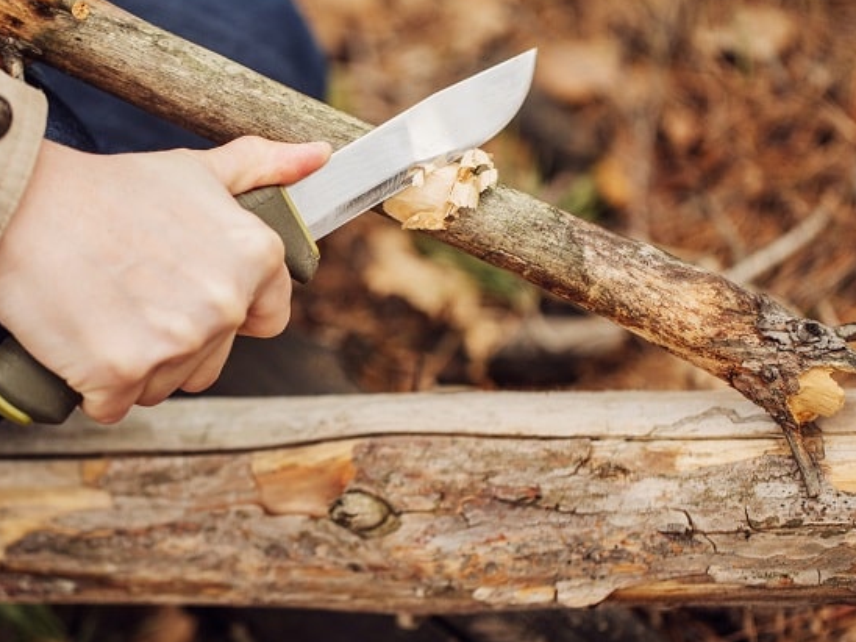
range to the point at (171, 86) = 0.390 meters
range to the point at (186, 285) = 0.333 meters
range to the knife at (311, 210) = 0.378 meters
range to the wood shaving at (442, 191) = 0.385 meters
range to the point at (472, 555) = 0.413 meters
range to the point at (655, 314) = 0.389 meters
